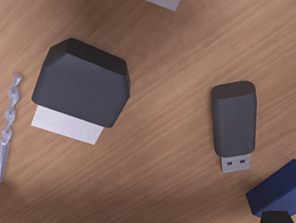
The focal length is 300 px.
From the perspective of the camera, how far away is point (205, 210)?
156 millimetres

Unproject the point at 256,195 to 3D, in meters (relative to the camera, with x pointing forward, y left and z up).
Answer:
(0.142, -0.052, -0.040)

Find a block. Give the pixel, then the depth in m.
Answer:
(287, 189), 0.129 m

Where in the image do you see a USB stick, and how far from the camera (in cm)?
[234,123], 10.6 cm

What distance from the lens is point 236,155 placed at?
11.7cm

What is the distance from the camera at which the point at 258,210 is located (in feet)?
0.450

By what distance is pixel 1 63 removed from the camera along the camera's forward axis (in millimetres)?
98

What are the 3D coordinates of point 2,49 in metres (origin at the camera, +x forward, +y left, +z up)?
(0.095, 0.046, 0.020)

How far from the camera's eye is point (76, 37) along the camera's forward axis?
3.69 inches

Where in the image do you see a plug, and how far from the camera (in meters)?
(80,90), 0.089 meters

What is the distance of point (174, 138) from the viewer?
0.402ft

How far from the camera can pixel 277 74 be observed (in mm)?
105

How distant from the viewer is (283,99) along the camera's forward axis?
112 millimetres
